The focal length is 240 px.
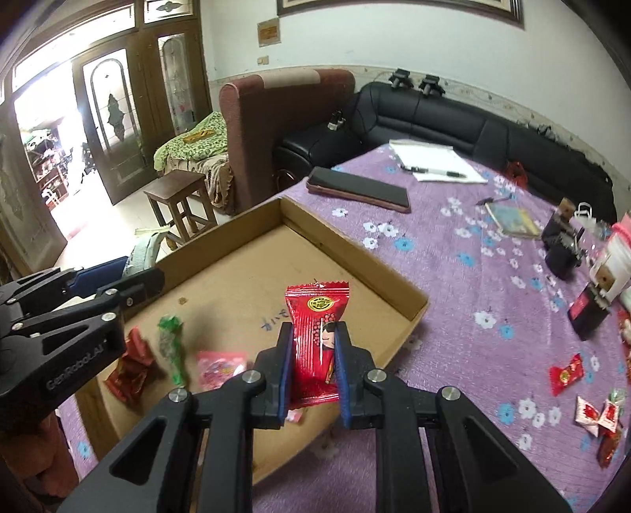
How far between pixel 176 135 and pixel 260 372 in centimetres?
329.9

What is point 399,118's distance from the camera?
1.178m

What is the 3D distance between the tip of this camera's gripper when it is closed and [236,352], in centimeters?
9.7

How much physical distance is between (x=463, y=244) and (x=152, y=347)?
38.8 centimetres

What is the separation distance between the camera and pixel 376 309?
0.727 feet

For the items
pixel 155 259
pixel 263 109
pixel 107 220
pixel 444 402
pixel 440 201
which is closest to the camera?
pixel 444 402

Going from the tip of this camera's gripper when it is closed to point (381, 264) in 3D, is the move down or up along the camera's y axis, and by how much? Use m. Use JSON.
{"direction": "up", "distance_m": 0.038}

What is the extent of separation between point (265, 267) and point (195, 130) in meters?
2.529

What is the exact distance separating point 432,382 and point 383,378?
0.140 meters

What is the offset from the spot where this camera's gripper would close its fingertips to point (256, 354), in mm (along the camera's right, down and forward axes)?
(-49, 38, 59)

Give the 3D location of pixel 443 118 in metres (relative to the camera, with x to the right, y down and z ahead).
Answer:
(0.716, -0.810, 1.020)

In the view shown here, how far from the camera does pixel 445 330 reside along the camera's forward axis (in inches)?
8.06

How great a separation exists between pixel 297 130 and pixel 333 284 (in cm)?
141.5

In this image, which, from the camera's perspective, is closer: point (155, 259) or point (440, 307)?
point (155, 259)

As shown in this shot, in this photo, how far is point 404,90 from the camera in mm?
1120

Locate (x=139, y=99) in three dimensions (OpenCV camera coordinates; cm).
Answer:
(-196.3, -185.9, 168.7)

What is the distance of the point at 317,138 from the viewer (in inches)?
47.72

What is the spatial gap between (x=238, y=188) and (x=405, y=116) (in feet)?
3.610

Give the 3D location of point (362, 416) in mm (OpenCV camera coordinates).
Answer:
(14, 45, 61)

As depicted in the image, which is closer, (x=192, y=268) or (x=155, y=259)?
(x=155, y=259)

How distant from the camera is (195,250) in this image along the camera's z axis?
0.236m

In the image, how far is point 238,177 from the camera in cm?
130.2

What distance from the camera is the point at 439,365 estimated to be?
0.181 m

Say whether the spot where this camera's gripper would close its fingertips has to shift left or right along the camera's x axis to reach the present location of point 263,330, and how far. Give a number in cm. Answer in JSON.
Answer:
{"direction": "left", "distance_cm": 4.6}

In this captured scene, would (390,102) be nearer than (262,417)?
No

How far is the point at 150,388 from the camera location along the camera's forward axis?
0.517 ft

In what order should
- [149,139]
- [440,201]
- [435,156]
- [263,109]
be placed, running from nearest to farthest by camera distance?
[440,201], [435,156], [263,109], [149,139]
